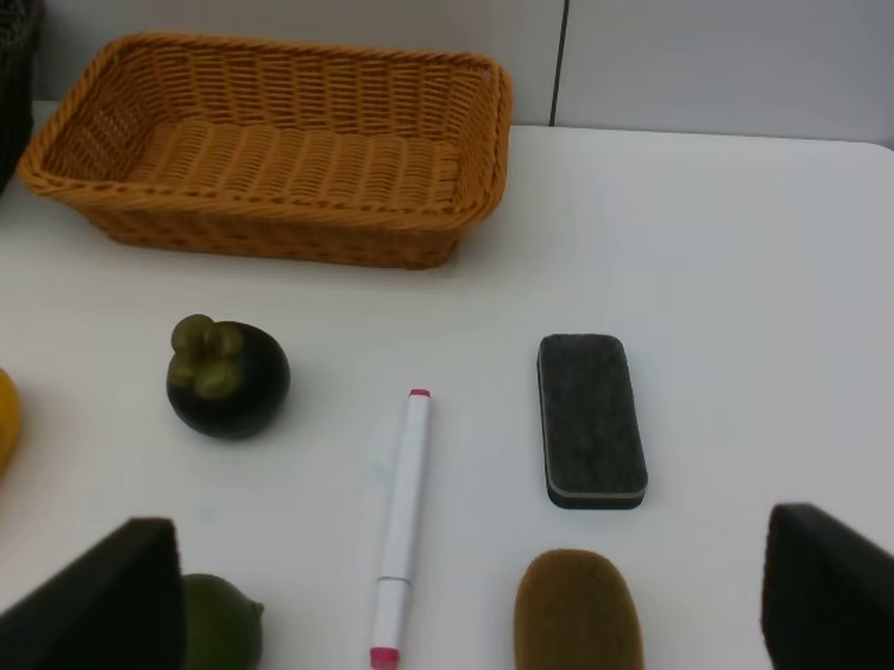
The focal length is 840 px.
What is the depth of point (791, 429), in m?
0.465
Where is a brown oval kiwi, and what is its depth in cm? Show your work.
Position in the image: (576, 614)
Edge pixels: (514, 609), (634, 609)
Span in the image = 634 - 514 = 120 px
Physical span: about 5.0 cm
Distance from the camera = focal length * physical span / span in the image = 840 * 5.0 / 120 = 35.0 cm
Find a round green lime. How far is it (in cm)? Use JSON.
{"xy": [225, 620], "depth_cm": 33.2}
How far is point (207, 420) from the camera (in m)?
0.425
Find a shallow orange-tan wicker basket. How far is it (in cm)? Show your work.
Position in the image: (267, 237)
Edge pixels: (35, 134), (507, 166)
Span in the image = sqrt((507 - 35)^2 + (166 - 134)^2) = 473 px
Physical span: about 29.8 cm
Distance from the camera = focal length * physical span / span in the image = 840 * 29.8 / 473 = 52.9 cm
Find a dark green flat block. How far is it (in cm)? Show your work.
Position in the image: (590, 420)
Edge pixels: (542, 425), (635, 418)
Span in the image = sqrt((635 - 542)^2 + (425 - 418)^2) = 93 px
Physical span: about 5.0 cm
Distance from the camera = focal length * physical span / span in the image = 840 * 5.0 / 93 = 45.2 cm
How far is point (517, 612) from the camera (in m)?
0.360
